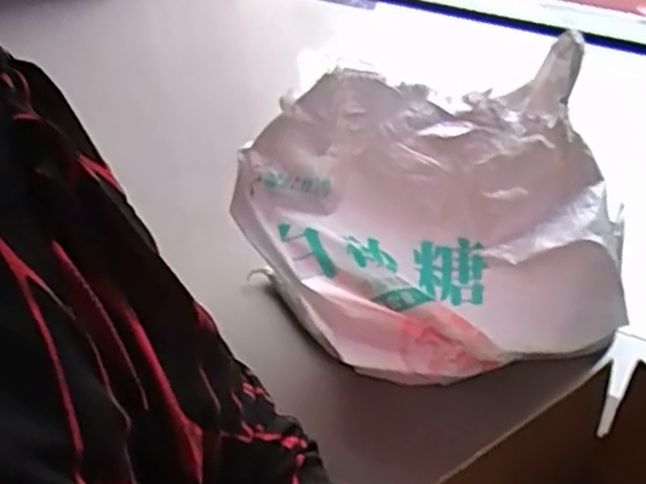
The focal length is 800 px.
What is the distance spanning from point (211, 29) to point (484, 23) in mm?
742

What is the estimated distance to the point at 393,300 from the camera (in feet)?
3.048

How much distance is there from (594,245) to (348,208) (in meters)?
0.266

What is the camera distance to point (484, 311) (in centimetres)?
88.9

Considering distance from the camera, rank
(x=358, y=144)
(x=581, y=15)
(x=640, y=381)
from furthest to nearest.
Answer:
(x=581, y=15)
(x=358, y=144)
(x=640, y=381)

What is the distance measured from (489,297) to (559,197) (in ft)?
0.442

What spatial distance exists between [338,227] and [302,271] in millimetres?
74

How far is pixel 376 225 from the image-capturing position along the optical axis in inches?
34.35

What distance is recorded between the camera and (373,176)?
0.854 meters

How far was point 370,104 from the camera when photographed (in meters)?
0.868

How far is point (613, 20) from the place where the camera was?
1817 millimetres

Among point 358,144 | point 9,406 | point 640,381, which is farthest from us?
point 358,144

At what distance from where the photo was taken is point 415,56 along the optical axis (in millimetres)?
1971

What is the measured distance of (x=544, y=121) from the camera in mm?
894

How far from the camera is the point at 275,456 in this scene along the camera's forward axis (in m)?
0.344

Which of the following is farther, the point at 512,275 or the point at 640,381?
the point at 512,275

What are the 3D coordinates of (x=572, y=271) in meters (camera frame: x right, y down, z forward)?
(0.268, 0.031, 0.855)

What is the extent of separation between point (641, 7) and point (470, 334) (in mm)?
1550

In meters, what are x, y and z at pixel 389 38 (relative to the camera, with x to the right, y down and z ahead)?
(0.169, -0.515, 2.015)

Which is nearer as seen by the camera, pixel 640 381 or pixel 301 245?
pixel 640 381

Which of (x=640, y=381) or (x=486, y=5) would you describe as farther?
(x=486, y=5)

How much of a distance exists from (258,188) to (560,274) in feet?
1.178

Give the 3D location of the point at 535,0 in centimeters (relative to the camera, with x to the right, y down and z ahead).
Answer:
(51.1, -58.1, 191.1)
